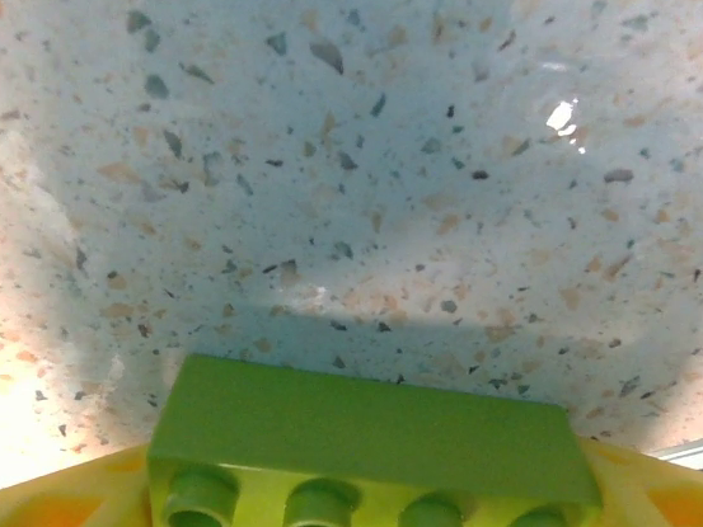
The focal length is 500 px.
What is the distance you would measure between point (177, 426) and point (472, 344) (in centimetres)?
4.5

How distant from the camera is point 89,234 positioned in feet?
0.225

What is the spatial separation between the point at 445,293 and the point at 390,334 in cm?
1.1

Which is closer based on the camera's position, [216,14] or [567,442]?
[216,14]

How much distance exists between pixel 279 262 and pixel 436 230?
0.87 inches

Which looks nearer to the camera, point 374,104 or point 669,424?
point 374,104

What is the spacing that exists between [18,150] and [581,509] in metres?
0.090

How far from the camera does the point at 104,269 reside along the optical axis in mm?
71

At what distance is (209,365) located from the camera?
0.255ft

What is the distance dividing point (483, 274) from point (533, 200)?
0.012 metres

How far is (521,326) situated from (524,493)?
0.077 feet

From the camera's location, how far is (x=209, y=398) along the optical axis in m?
0.072

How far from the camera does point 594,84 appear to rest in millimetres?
56

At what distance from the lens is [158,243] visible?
6.9cm

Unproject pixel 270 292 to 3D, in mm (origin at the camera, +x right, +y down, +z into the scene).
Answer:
(-12, 4, 73)

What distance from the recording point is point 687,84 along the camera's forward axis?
5.6 cm

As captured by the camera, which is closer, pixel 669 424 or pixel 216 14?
pixel 216 14

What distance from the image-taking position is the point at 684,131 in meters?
0.059

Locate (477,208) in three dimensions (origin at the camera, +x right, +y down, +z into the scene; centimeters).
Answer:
(1.6, -0.7, 6.5)

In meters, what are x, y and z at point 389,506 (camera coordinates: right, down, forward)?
(0.005, 0.034, 0.068)

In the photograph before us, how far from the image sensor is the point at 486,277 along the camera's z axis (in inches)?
2.76
